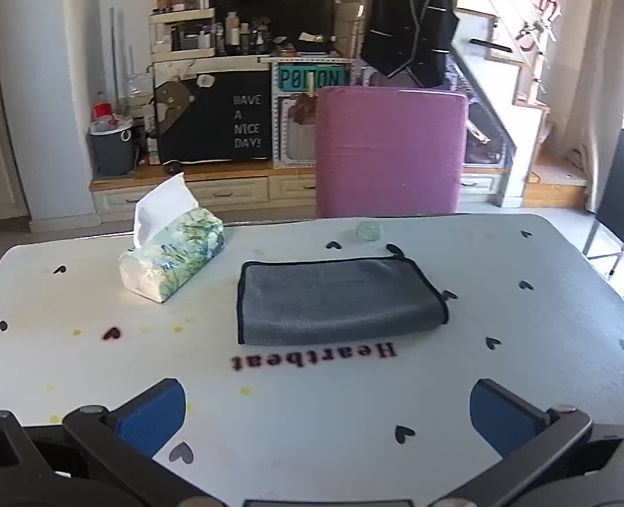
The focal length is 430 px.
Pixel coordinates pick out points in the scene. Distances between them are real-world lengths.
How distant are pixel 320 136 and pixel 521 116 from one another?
124.5cm

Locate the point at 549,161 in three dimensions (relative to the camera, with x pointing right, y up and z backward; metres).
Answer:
(1.702, 0.690, -2.740)

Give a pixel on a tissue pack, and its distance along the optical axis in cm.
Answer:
[172, 254], 63.8 cm

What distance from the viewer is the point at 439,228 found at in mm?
853

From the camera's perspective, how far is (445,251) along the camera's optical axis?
78.4cm

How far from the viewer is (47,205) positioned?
213.9cm

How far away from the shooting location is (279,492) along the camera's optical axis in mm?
399

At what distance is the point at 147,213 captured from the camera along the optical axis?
0.634 metres

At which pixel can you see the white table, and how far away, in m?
(530,340), 0.590 m

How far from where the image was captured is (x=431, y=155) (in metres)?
2.079

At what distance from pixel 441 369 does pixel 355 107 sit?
1.588m

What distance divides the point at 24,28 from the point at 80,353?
6.419 ft

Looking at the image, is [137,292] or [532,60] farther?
[532,60]

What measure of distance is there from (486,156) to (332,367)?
7.357 feet

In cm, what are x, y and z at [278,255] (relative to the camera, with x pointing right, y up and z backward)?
(-5.9, -0.3, -75.4)

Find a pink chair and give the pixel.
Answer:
(389, 149)

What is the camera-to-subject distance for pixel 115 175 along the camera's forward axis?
7.233 ft

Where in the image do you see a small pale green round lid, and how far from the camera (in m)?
(367, 230), 0.814 m

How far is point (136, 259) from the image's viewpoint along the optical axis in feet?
2.002

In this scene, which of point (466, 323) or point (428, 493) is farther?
point (466, 323)

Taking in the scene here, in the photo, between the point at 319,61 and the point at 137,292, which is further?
the point at 319,61
